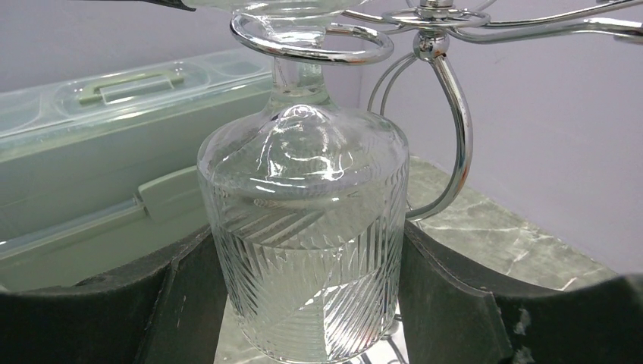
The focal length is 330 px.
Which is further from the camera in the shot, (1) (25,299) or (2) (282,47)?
(2) (282,47)

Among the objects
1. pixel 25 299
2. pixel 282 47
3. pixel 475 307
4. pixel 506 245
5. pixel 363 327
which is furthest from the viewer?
pixel 506 245

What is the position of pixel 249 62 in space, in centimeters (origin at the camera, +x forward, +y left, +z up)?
(49.4, 11.7, 17.8)

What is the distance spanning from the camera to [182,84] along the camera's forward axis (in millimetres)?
425

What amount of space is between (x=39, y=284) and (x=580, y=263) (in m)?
0.67

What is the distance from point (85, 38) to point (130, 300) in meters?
0.53

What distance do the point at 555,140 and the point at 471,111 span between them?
0.13m

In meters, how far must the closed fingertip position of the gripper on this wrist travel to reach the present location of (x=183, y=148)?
0.31

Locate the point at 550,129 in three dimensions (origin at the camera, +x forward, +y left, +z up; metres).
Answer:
(0.441, -0.302, 0.069)

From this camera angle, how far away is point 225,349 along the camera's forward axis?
0.36 meters

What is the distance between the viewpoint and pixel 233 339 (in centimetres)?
36.5

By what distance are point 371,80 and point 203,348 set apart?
27.28 inches

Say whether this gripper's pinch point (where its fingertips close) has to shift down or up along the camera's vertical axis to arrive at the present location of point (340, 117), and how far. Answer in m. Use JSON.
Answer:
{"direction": "up", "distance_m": 0.038}

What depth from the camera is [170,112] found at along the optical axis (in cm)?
38.0

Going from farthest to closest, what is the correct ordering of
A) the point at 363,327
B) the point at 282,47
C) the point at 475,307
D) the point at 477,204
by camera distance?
1. the point at 477,204
2. the point at 363,327
3. the point at 282,47
4. the point at 475,307

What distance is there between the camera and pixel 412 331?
0.368 feet

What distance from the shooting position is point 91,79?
444 mm

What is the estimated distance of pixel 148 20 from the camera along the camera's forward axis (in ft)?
1.58

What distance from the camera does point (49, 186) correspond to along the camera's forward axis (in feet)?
1.11

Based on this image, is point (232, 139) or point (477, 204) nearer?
point (232, 139)

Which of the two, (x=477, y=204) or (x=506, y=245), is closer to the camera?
(x=506, y=245)

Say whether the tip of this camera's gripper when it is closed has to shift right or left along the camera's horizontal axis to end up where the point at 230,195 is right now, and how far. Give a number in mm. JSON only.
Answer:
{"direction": "left", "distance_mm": 22}

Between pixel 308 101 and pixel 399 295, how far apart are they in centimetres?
8.4

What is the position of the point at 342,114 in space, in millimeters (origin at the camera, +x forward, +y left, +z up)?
(104, -5, 21)

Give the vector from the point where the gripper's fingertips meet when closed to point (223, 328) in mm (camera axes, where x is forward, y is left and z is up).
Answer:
(226, 114, -151)

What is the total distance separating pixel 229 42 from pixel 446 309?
58.5 cm

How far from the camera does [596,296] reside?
0.129 feet
